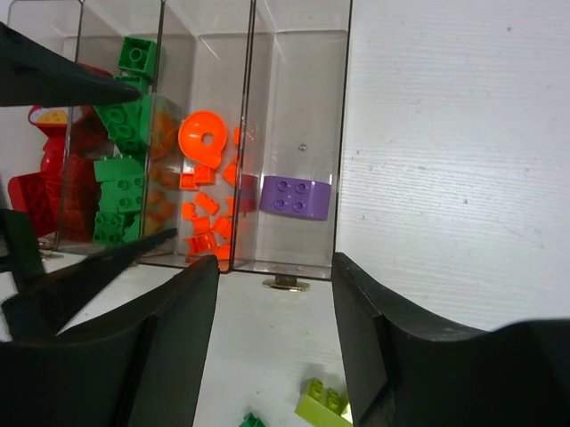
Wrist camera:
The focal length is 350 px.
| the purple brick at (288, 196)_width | 3.1 cm |
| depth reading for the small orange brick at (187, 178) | 33.8 cm |
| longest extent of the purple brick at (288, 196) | 5.9 cm |
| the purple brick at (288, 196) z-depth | 30.4 cm |
